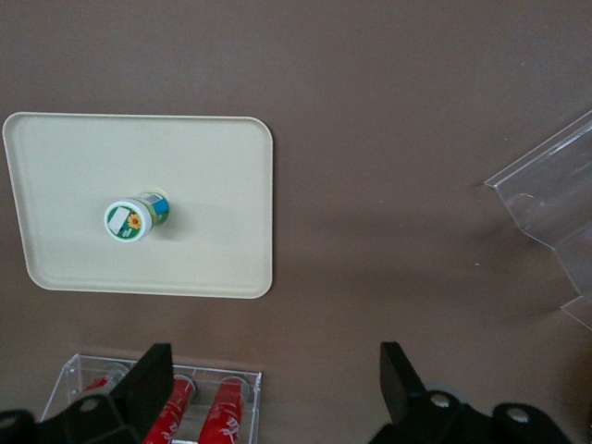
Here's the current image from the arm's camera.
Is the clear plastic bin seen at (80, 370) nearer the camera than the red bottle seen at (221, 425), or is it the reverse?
the red bottle
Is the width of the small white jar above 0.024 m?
yes
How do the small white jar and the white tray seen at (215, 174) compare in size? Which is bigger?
the white tray
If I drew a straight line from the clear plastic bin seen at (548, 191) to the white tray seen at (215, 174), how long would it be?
about 0.474 m
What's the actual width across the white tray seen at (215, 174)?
about 0.271 m
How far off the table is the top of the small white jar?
about 0.087 m
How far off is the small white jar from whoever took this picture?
about 0.446 m
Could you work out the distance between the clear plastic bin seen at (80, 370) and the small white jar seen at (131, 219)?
about 0.339 m
